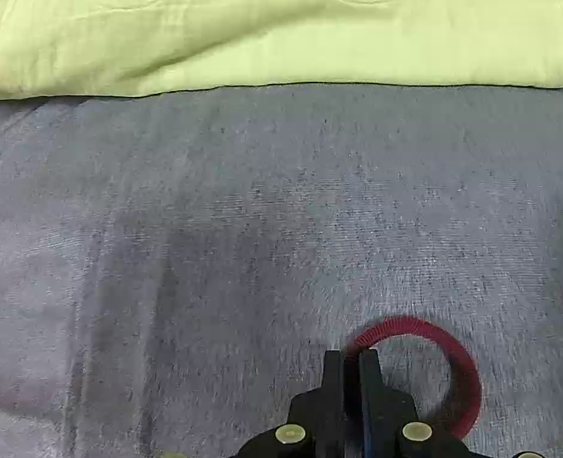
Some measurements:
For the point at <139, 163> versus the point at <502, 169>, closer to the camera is the point at <502, 169>.
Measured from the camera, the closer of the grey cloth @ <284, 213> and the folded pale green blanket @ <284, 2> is the grey cloth.
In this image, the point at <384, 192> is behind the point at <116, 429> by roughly 45 mm.
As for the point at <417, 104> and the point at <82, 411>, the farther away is the point at <417, 104>.
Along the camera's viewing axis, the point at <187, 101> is 228 mm out.
